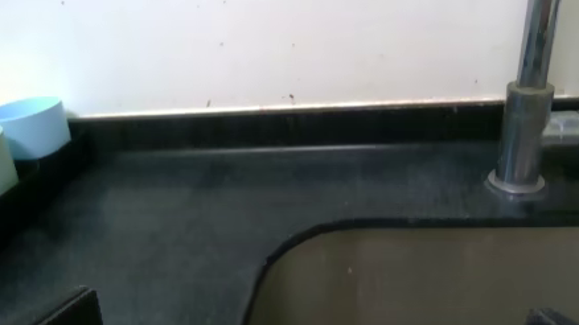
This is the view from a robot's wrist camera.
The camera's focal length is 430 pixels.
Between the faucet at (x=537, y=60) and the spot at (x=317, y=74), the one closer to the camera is the faucet at (x=537, y=60).
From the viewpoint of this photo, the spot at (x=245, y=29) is 47.4 cm away.
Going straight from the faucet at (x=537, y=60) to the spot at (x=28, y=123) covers 49.7 cm.
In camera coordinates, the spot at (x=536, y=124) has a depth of 35.9 cm.
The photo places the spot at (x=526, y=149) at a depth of 37.0 cm.
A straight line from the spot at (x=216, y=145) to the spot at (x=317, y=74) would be 14.9 cm long.
